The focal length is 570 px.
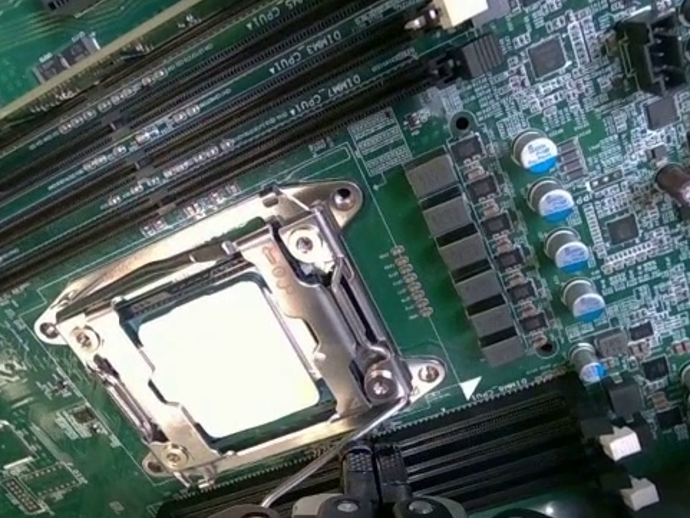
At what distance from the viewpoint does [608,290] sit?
0.149 metres

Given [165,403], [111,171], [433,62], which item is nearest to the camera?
[433,62]

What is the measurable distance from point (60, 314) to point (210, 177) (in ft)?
0.198

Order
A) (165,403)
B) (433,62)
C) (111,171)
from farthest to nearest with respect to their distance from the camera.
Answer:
(165,403) > (111,171) > (433,62)

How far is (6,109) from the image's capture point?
0.434ft

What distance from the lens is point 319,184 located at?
0.456 feet

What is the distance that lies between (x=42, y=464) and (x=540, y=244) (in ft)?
0.567

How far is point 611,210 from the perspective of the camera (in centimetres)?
14.0

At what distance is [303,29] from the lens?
124 mm

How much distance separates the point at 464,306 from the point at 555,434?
4.9 cm

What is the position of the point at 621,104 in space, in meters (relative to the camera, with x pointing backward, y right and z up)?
(-0.130, 0.062, 0.035)

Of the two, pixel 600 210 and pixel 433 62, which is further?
pixel 600 210

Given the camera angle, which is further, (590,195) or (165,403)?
(165,403)

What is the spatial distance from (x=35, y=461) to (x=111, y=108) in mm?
126

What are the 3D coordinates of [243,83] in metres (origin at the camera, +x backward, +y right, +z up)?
(-0.129, -0.023, 0.039)

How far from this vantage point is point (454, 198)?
0.437 ft

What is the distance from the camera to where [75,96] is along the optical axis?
13.1 cm

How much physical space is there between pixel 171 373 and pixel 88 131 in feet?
0.223

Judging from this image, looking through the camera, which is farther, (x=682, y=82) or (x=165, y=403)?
(x=165, y=403)

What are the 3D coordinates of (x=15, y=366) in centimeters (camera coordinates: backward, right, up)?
(-16.7, -10.1, -3.3)

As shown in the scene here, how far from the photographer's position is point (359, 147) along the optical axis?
0.446ft

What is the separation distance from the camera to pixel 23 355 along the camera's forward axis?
16.5 centimetres

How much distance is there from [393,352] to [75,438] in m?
0.109
